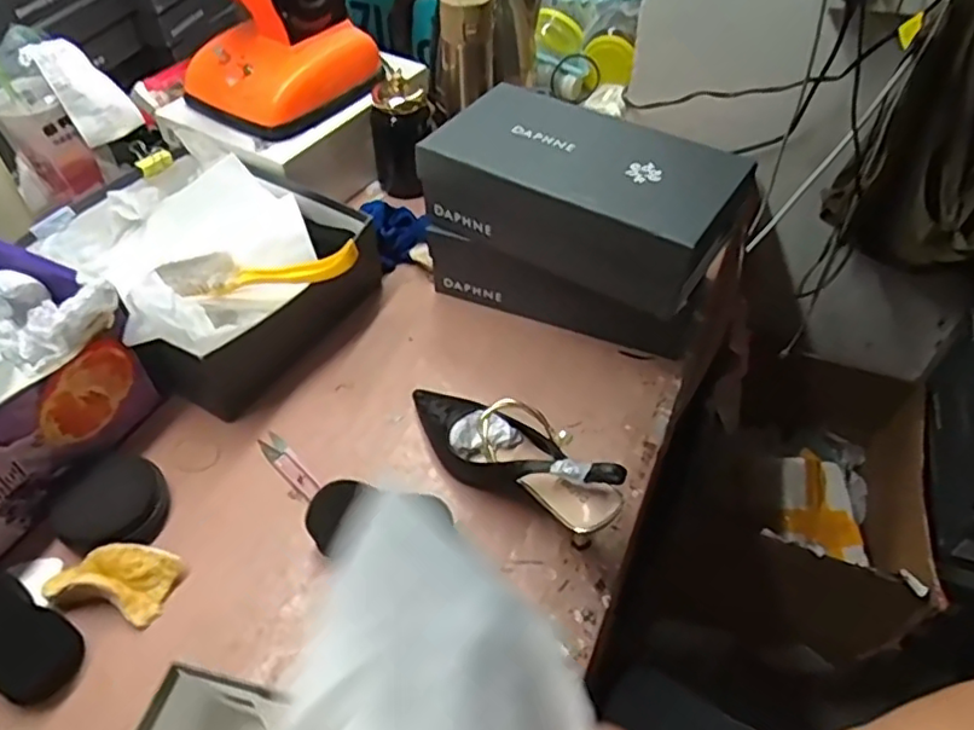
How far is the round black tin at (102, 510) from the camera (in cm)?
61.7
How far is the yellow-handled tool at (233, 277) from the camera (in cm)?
70.7
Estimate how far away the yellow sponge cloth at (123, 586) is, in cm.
57.9
